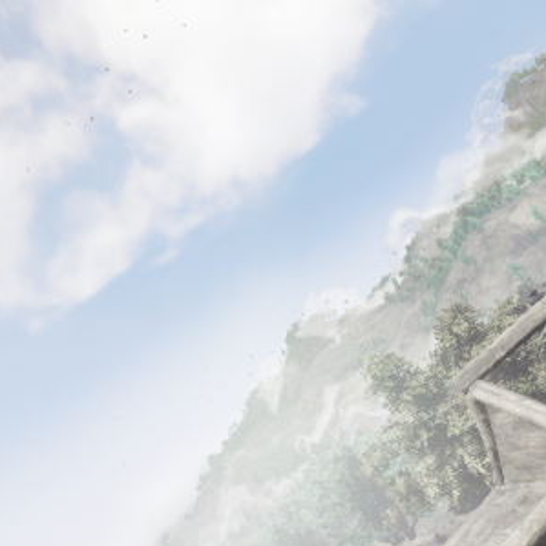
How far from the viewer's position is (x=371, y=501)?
4448cm

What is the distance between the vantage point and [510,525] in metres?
13.7

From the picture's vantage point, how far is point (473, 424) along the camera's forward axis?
23.8 metres

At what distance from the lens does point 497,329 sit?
1036 inches

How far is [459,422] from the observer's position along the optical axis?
22.6 meters

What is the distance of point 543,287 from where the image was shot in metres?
33.1

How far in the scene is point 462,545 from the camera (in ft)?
51.3

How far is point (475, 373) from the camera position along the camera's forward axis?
13.2 meters

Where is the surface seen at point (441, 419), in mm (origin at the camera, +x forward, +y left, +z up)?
(24407, -6803, -5797)

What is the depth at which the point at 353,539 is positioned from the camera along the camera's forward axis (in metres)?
45.8
